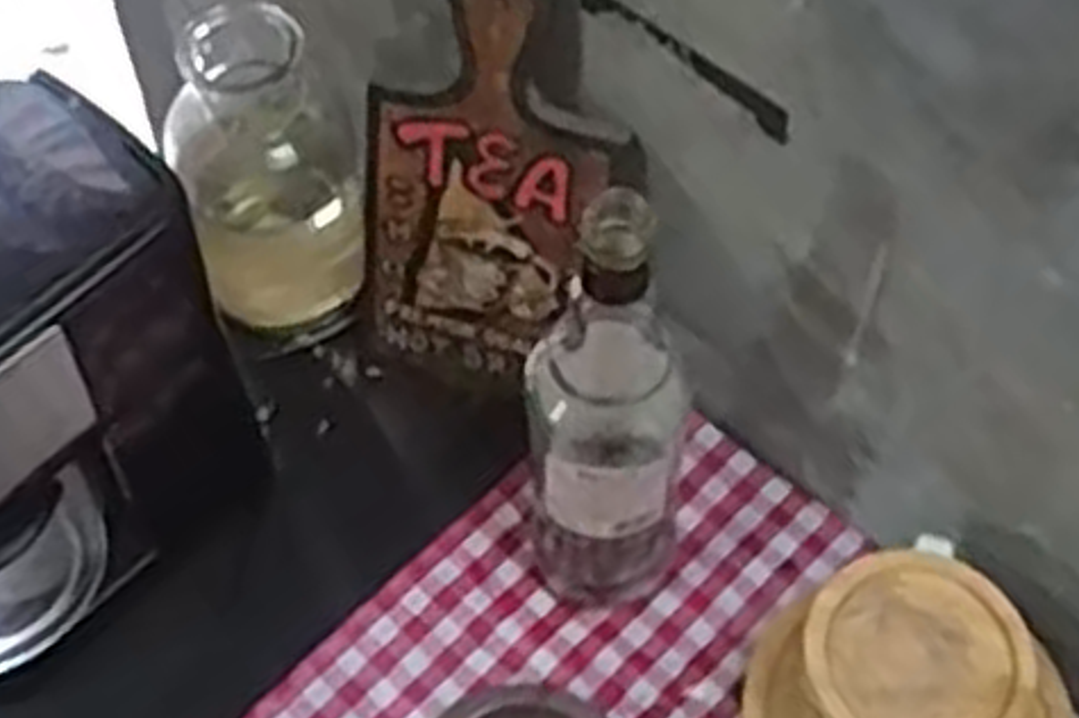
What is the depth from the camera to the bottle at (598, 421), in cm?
72.5
